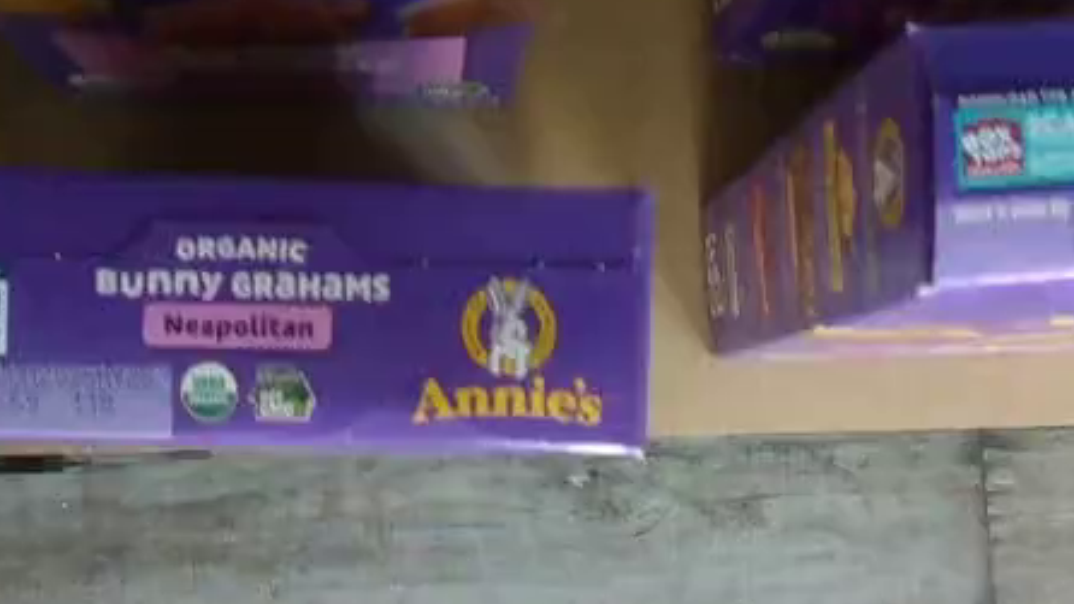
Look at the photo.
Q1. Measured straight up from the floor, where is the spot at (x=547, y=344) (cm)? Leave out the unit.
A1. 27

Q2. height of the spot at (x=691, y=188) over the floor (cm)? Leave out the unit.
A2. 7

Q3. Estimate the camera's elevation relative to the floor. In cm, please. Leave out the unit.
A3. 51

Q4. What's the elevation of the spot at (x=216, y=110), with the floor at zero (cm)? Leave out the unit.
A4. 7

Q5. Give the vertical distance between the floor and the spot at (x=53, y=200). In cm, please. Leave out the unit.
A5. 28

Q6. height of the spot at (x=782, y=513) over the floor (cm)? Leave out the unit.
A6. 0

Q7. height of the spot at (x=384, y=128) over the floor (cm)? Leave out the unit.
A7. 7

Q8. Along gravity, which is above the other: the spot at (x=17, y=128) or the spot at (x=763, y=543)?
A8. spot at (x=17, y=128)

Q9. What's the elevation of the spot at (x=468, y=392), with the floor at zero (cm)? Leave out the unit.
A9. 27

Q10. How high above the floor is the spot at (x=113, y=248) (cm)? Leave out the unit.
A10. 28

